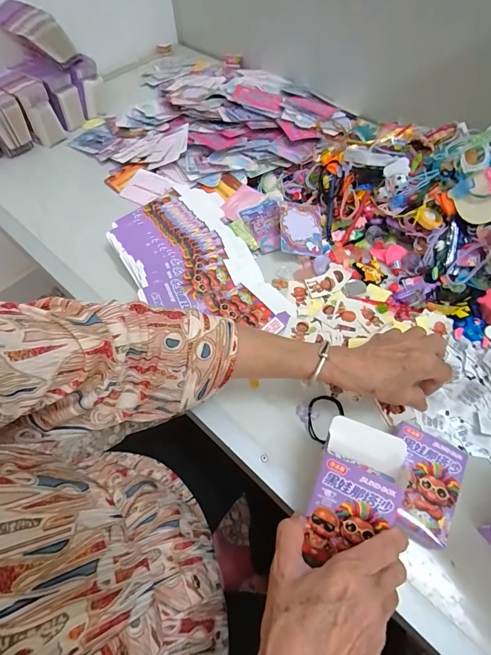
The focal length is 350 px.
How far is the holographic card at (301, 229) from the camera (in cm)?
50.5
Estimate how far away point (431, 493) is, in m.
0.328
